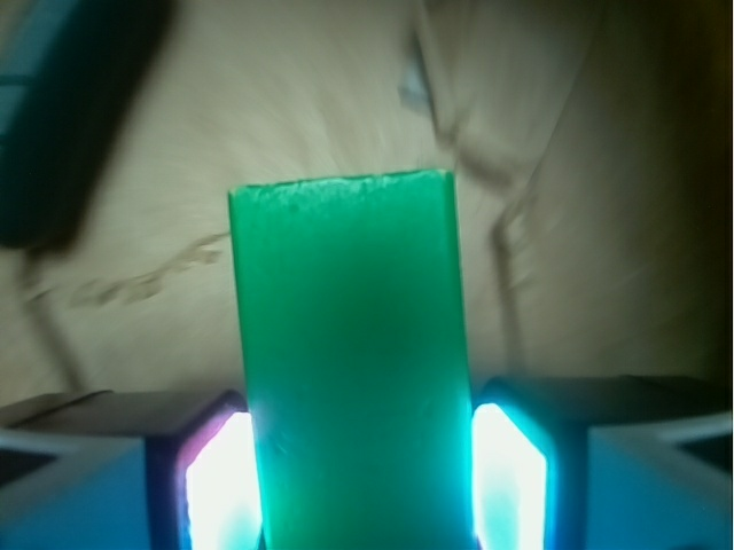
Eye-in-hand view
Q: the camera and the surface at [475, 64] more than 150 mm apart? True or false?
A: false
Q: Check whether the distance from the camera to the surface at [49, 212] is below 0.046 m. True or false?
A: false
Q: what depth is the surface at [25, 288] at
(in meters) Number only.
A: 0.085
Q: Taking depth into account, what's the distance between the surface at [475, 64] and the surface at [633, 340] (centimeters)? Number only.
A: 8.1
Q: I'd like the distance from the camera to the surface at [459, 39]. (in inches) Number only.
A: 3.5
